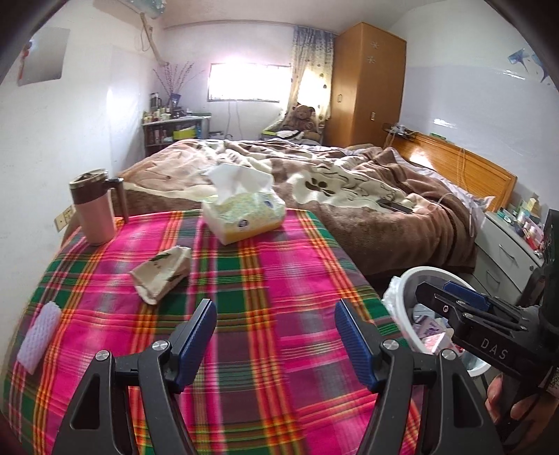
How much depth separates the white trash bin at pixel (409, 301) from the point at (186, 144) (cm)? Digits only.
92.2

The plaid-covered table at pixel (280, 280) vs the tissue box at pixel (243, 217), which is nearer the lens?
plaid-covered table

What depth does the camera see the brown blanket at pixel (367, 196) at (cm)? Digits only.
84.7

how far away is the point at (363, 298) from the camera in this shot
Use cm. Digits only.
28.0

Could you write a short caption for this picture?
A lived-in bedroom with a brightly checked tabletop in front of a rumpled bed.

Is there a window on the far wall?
Yes, a bright one.

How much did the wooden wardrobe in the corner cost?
The photo can't tell me what the wardrobe cost.

